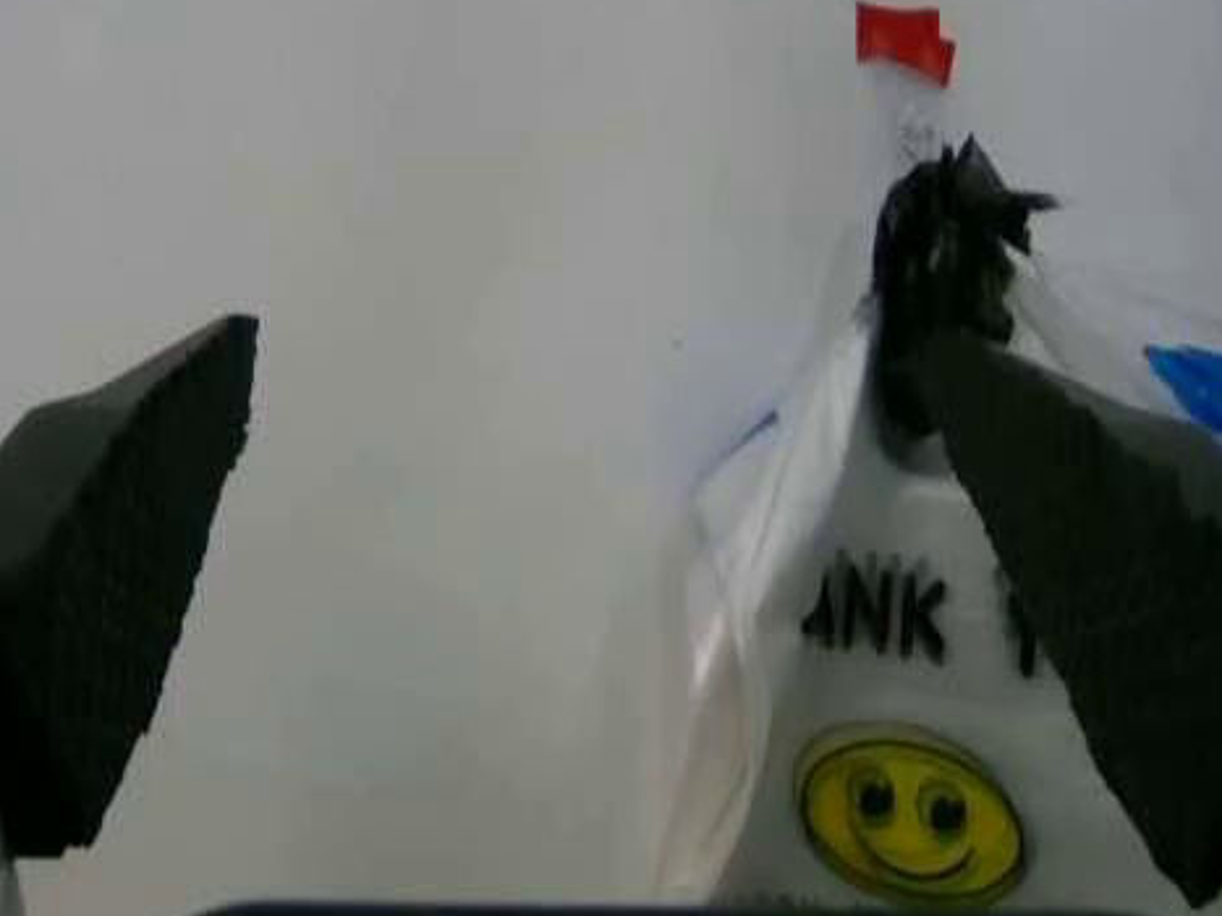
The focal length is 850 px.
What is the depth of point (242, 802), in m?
0.450
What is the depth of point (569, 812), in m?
0.468
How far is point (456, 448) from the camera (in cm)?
45.9
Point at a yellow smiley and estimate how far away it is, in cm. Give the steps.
Position in the image: (906, 812)
Opposite edges: (802, 815), (1016, 815)
Apparent size = 1016 − 802 = 214 px
Actual size ≈ 11.0 cm
Depth = focal length × actual size ÷ apparent size = 850 × 11.0 ÷ 214 = 43.7 cm
